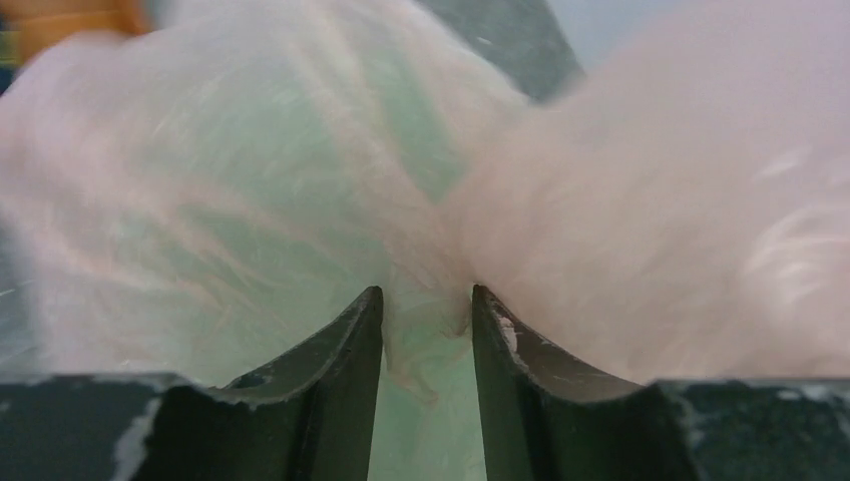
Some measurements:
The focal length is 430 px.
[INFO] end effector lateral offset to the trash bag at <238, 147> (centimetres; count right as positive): -8.5
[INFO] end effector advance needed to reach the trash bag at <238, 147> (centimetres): 7.7
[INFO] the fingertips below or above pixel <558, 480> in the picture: above
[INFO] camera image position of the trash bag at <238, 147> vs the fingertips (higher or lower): higher
